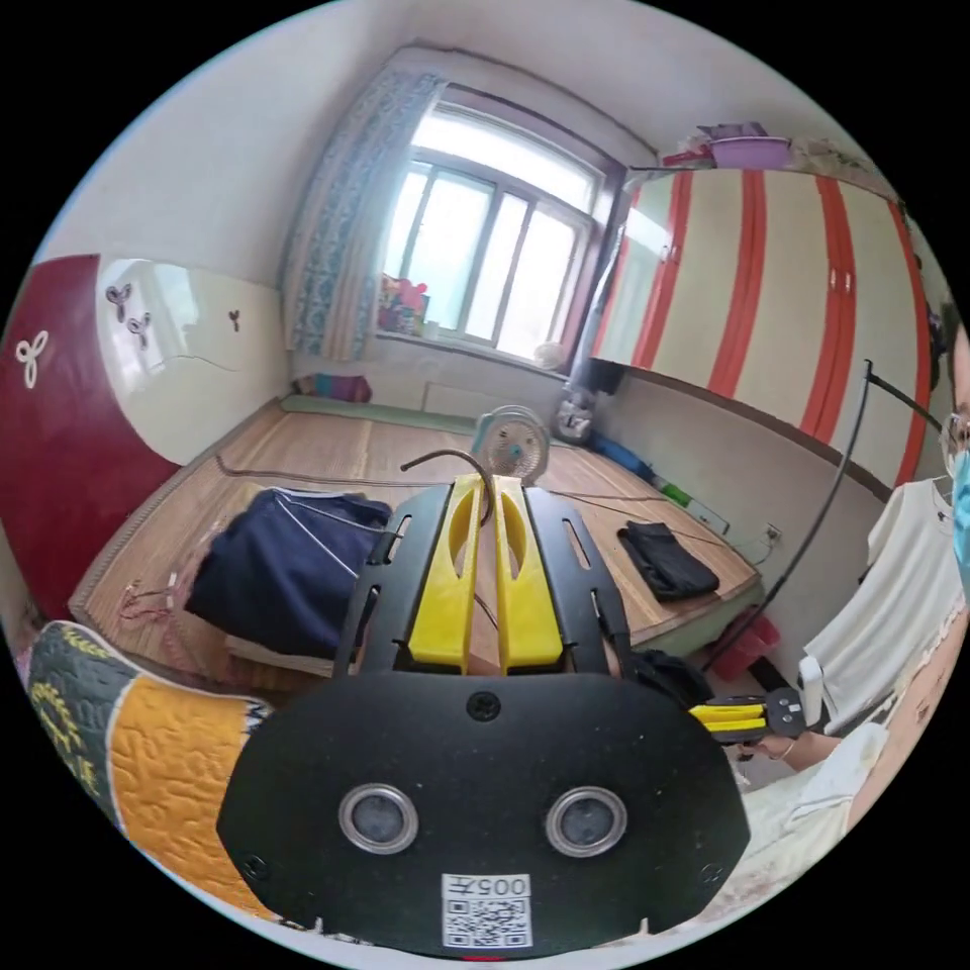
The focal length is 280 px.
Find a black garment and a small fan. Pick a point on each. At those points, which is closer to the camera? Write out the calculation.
Black garment: pixel (672, 574), depth ≈ 86.1 cm
Small fan: pixel (509, 440), depth ≈ 116.5 cm
Comparison: 86.1 < 116.5
Closer to the camera: black garment
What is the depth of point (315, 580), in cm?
37.6
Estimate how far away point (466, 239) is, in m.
1.790
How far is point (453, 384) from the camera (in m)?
2.091
